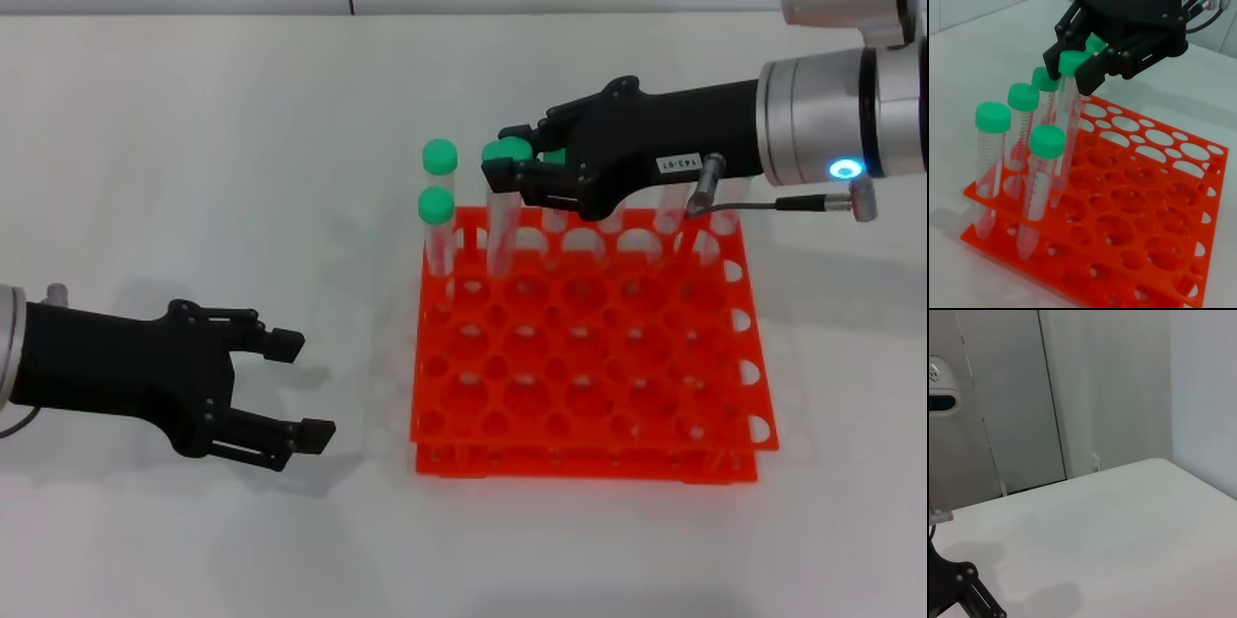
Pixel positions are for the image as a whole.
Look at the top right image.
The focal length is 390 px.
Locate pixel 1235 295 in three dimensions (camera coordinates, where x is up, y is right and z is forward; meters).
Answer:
(-0.113, 0.122, 0.317)

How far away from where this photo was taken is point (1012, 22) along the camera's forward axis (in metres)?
0.690

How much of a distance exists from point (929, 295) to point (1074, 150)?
157mm

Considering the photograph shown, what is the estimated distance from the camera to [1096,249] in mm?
248

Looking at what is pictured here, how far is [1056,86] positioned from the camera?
0.291 metres

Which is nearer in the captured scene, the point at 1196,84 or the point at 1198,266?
the point at 1198,266

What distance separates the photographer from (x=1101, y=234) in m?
0.273

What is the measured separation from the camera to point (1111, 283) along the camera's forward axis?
28.7 cm

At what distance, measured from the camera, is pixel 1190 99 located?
605 millimetres

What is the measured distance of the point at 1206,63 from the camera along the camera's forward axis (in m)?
0.753

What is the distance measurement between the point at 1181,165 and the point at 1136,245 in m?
0.210

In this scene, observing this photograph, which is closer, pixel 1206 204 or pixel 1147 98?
pixel 1206 204

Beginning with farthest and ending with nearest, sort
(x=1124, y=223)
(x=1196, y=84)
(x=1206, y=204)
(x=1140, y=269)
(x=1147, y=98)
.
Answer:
(x=1196, y=84) > (x=1147, y=98) > (x=1206, y=204) > (x=1124, y=223) > (x=1140, y=269)

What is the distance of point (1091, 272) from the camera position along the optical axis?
11.57 inches

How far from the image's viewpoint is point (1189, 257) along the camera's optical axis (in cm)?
26.3

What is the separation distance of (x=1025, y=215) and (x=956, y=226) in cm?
8.0

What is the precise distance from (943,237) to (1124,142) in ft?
0.779

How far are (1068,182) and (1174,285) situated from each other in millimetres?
103

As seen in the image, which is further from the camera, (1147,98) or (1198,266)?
(1147,98)

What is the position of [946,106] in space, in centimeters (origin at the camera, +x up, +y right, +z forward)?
(5.2, -15.2, 43.4)

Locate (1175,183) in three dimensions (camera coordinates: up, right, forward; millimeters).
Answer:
(-26, 80, 342)

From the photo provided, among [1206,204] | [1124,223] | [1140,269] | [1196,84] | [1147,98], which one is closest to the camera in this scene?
[1140,269]

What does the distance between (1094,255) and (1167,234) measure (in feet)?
0.200
